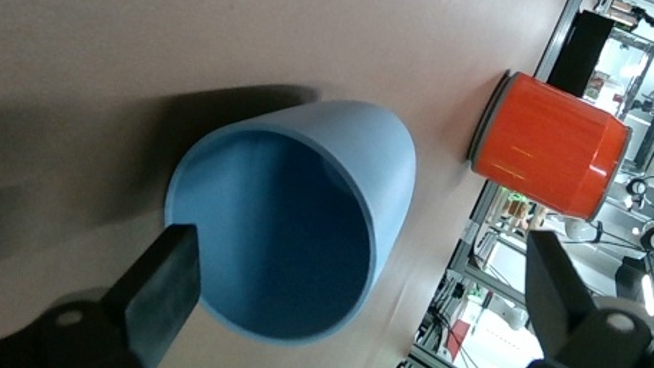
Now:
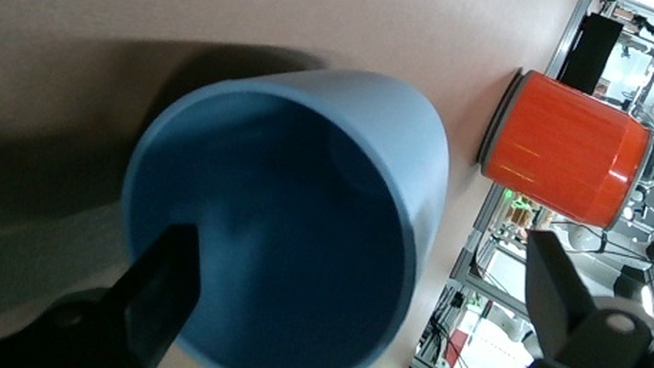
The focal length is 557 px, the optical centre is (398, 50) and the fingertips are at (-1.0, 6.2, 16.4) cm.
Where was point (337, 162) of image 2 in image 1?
[327, 173]
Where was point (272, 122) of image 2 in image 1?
[273, 151]
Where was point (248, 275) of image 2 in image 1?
[257, 264]
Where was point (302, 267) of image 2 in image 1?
[299, 258]
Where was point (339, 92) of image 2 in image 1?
[324, 127]
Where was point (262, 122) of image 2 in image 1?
[265, 151]
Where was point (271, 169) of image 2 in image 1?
[273, 181]
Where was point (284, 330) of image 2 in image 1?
[284, 304]
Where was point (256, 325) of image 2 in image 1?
[264, 301]
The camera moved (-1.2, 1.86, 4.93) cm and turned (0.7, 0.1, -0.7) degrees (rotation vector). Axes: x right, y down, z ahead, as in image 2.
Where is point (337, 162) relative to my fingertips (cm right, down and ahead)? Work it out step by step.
Same point in image 1: (327, 173)
Lens distortion: small, but the shift is too small to rely on once the turn is undone
Depth ≈ 21.6 cm
Right of the camera = (x − centre x) × depth / focal length = (337 − 398) × 21.6 / 557 = -2.4 cm
Down from the camera = (y − centre y) × depth / focal length = (162 − 50) × 21.6 / 557 = 4.3 cm
From the fingertips = (right, down, depth) − fingertips = (-2.4, 4.3, 21.6) − (-1.0, 6.2, 16.4) = (-1.4, -1.9, 5.2) cm
If I closed now, would that point be between the fingertips? no
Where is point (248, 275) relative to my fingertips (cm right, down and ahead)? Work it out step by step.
Same point in image 1: (257, 264)
Lens distortion: small
Corrected for the turn = (257, 264) rotated by (-0.7, -0.1, 0.7) degrees = (253, 270)
Parallax in x = 253 − 248 = 5 px, too small to triangulate
Depth ≈ 16.5 cm
Right of the camera = (x − centre x) × depth / focal length = (248 − 398) × 16.5 / 557 = -4.4 cm
Down from the camera = (y − centre y) × depth / focal length = (275 − 50) × 16.5 / 557 = 6.7 cm
From the fingertips = (right, down, depth) − fingertips = (-4.4, 6.7, 16.5) − (-1.0, 6.2, 16.4) = (-3.4, 0.5, 0.1) cm
If I closed now, would that point be between the fingertips? maybe
